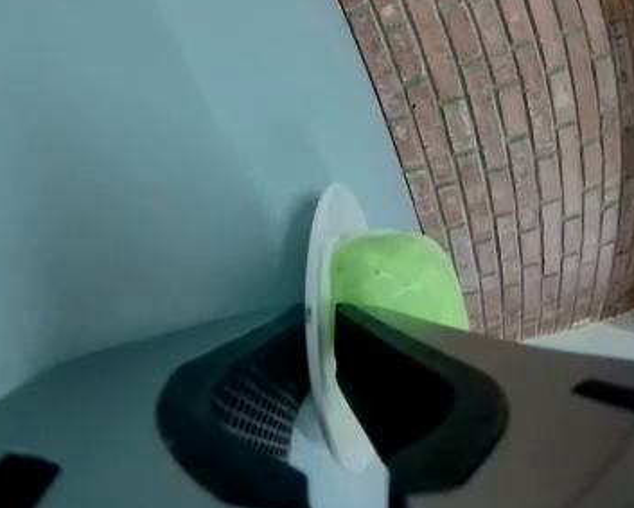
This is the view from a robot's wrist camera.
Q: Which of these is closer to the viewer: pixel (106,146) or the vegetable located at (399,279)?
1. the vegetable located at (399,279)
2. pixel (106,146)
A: 2
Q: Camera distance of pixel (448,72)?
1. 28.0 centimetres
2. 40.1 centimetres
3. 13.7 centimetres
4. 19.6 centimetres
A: 2
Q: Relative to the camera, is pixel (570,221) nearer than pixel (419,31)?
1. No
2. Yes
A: 1
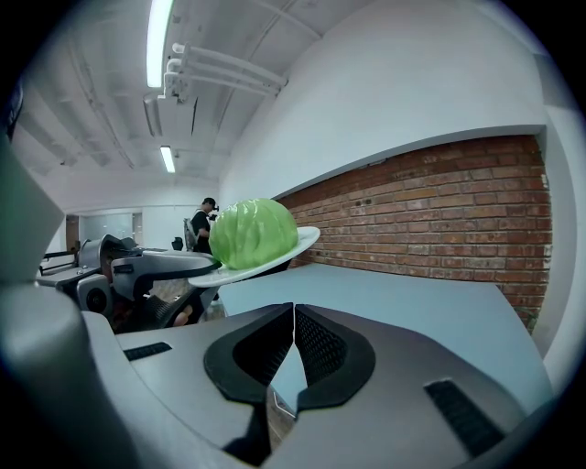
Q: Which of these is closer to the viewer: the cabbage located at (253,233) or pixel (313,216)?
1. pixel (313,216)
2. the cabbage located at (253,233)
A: 2
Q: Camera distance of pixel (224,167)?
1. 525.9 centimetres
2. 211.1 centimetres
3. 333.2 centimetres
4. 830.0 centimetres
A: 3
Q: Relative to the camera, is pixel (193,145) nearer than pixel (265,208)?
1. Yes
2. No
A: 2
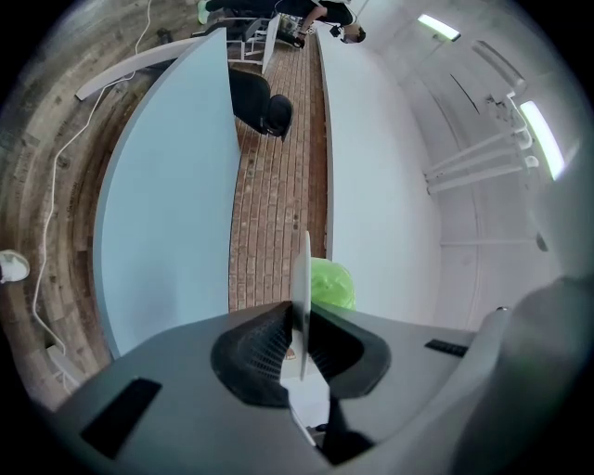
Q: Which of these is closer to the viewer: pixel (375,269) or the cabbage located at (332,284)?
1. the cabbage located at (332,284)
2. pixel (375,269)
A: 1
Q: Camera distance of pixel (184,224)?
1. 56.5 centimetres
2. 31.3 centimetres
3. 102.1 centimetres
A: 2
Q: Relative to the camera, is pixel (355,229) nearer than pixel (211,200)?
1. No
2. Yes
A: 1
